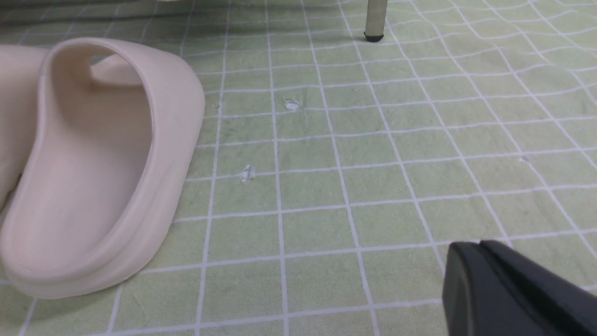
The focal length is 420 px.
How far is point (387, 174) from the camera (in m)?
0.33
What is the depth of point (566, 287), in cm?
9.0
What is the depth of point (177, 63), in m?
0.37
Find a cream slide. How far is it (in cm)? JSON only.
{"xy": [121, 108], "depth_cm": 36.1}
